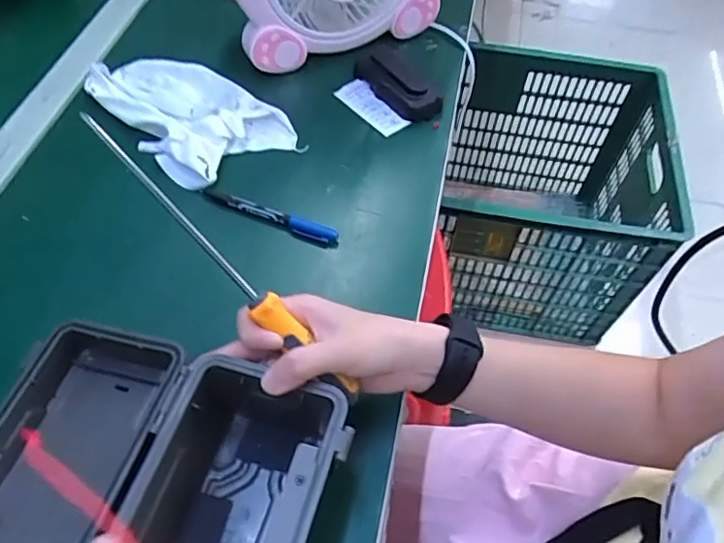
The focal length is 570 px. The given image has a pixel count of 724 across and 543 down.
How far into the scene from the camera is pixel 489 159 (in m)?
1.299

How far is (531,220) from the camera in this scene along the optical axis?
0.903m

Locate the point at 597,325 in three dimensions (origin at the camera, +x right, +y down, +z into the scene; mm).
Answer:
(476, 109, 1146)

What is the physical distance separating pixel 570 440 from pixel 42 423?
0.368 m

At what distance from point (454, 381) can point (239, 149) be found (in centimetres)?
32.0

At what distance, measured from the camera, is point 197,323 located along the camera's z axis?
67.6 cm

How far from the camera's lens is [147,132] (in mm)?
563

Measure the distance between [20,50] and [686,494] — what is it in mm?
930

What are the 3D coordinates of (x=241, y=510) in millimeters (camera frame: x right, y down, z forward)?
(-80, 158, 374)

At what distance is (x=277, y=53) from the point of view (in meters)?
0.600

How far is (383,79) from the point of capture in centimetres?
59.1

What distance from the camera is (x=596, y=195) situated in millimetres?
1286

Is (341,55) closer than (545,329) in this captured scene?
Yes

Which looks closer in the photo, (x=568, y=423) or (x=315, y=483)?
(x=315, y=483)

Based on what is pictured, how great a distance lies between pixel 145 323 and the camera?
26.14 inches

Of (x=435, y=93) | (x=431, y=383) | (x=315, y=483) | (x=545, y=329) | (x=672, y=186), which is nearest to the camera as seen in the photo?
(x=315, y=483)

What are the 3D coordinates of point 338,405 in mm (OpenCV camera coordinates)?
(-14, 81, 340)

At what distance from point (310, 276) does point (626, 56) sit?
5.267 ft

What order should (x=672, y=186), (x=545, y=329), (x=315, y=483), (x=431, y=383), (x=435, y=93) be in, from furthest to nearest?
(x=545, y=329) > (x=672, y=186) > (x=435, y=93) > (x=431, y=383) > (x=315, y=483)

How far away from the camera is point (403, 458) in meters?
0.575

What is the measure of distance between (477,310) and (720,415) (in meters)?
0.795

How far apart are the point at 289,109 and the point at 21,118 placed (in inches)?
11.02

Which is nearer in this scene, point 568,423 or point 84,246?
point 568,423
